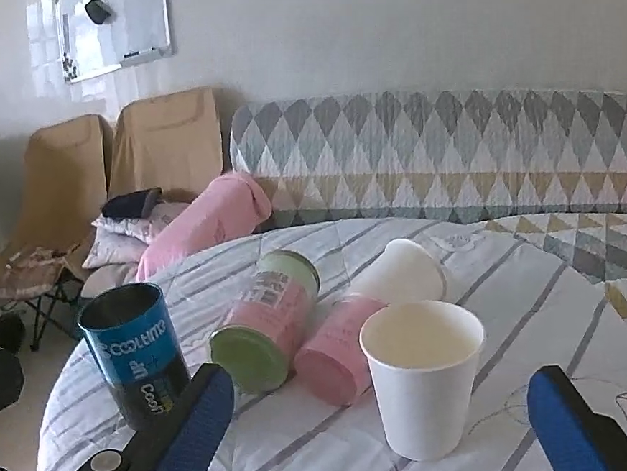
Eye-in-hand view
Question: If this photo were flipped top-to-bottom, would the blue tin cup at (135, 364) appear to the right or left of the white paper cup at (423, 377)?
Answer: left

Question: If someone pokes the right side of the blue tin cup at (135, 364) from the camera's perspective, does it slide farther or closer with respect to the white paper cup at (423, 377)?
Answer: farther

